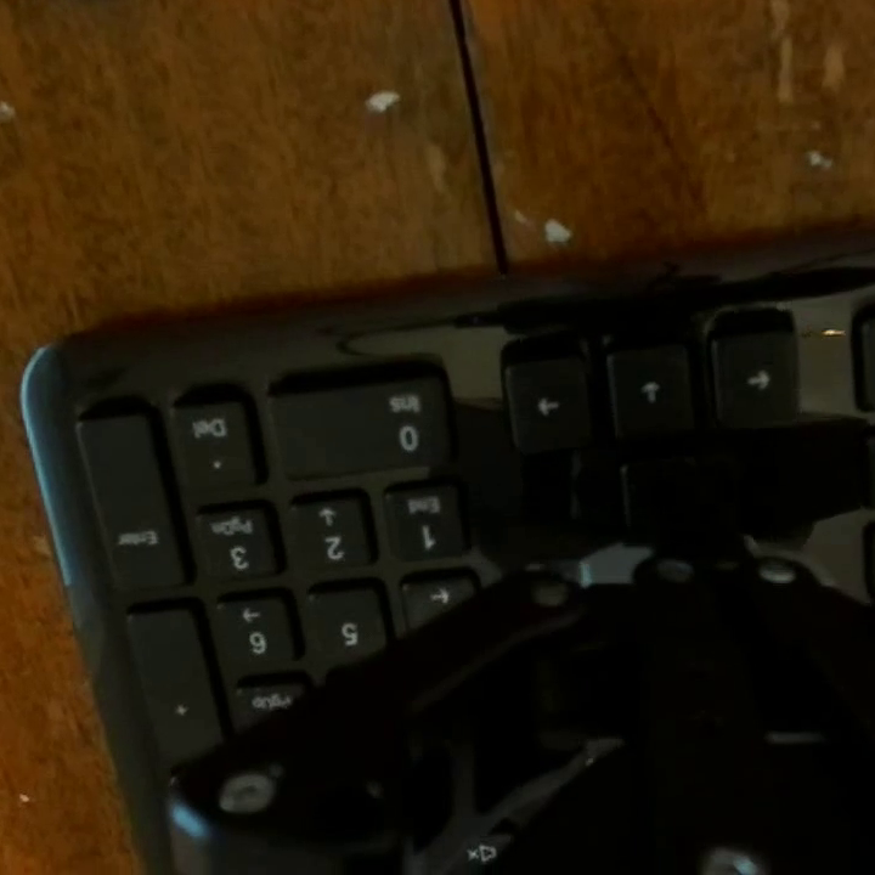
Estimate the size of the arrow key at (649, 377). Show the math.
Actual size ~ 1.6 cm
Opposite edges: (646, 348), (656, 431)
Apparent size = sqrt((656 - 646)**2 + (431 - 348)**2) = 84 px
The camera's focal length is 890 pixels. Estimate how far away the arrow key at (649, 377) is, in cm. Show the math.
Distance = focal length * actual size / apparent size = 890 * 1.6 / 84 = 17.0 cm
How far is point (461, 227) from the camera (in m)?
0.173
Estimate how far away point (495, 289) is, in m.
0.169
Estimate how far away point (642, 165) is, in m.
0.168
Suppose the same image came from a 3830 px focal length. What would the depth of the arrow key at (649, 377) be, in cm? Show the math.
Distance = focal length * actual size / apparent size = 3830 * 1.6 / 84 = 73.0 cm
